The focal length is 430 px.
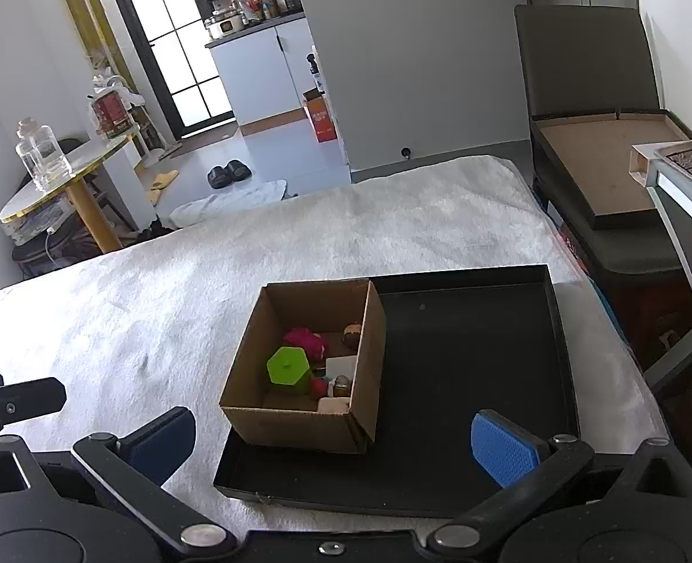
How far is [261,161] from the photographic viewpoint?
7.666 ft

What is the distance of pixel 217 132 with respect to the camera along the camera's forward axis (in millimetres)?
3035

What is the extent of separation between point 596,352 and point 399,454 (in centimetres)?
26.2

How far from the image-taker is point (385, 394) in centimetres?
49.0

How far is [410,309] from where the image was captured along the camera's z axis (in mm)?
587

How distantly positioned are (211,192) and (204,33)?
1.486 meters

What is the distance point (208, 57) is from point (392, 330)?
3047mm

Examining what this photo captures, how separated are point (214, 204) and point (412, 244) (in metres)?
1.551

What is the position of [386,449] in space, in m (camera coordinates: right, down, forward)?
(0.044, 0.178, 0.435)

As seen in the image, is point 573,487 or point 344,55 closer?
point 573,487

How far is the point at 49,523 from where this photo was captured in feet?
0.153

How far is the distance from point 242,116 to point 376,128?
1.420 metres

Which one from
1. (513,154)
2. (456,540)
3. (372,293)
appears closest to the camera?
(456,540)

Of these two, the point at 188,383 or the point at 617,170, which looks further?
the point at 617,170

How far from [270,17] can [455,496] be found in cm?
294.0

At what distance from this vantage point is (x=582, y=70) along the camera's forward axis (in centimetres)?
77.2

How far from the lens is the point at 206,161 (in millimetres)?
2610

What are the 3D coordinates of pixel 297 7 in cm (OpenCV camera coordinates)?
(-30.3, -180.3, 240.4)

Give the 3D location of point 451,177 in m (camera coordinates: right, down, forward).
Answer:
(0.208, -0.207, 0.823)

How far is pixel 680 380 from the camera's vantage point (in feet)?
2.091

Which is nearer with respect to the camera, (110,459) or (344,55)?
(110,459)

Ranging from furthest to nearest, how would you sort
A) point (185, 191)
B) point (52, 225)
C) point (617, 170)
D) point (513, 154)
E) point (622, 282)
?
point (185, 191)
point (513, 154)
point (52, 225)
point (617, 170)
point (622, 282)

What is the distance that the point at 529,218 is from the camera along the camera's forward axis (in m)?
0.666
